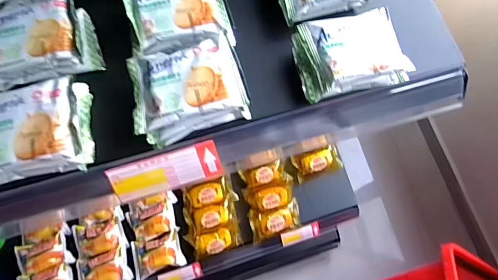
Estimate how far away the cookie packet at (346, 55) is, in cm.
33.4
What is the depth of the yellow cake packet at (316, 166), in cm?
88.5
